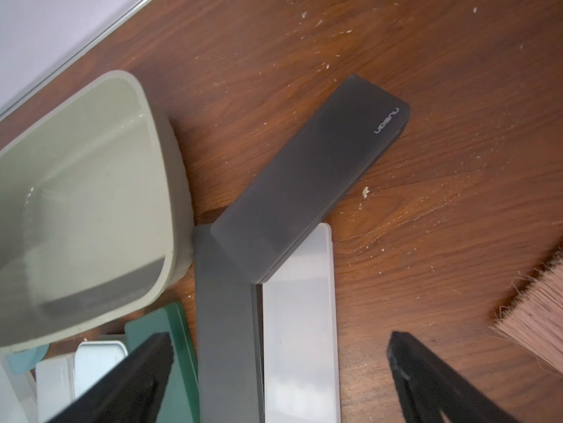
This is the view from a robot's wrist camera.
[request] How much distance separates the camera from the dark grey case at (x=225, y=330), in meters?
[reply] 0.240 m
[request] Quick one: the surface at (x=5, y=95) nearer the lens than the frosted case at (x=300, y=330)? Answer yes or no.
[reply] no
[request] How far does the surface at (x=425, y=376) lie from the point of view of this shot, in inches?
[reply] 3.1 in
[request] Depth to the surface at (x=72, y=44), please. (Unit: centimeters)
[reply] 39.3 cm
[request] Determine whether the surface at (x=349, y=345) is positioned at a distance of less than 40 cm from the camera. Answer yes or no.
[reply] yes
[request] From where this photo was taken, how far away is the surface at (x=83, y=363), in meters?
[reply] 0.281 m
